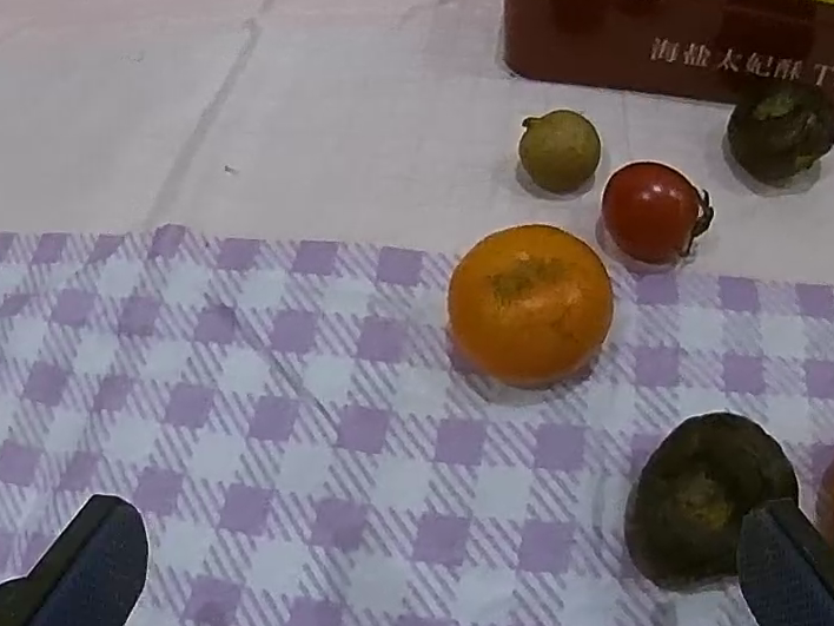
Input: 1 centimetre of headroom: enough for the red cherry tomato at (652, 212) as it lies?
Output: no
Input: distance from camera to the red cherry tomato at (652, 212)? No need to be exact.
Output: I'd say 20 centimetres.
